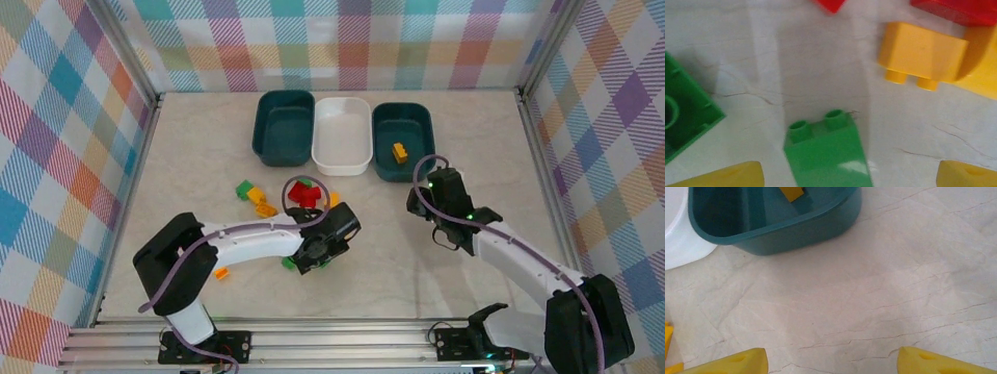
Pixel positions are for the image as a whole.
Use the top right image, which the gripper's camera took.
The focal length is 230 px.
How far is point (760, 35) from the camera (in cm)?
9.4
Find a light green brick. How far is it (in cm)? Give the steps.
Location: (830, 162)
Opposite edges: (793, 174), (863, 150)
Size in pixels = √((863 - 793)² + (174 - 150)²) = 74 px
Actual size ≈ 3.1 cm
Distance from the camera = focal length · actual size / size in pixels = 230 · 3.1 / 74 = 9.6 cm
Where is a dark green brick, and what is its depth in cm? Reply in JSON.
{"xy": [683, 110], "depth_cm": 8.6}
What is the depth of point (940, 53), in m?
0.093
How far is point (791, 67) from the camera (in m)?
0.099
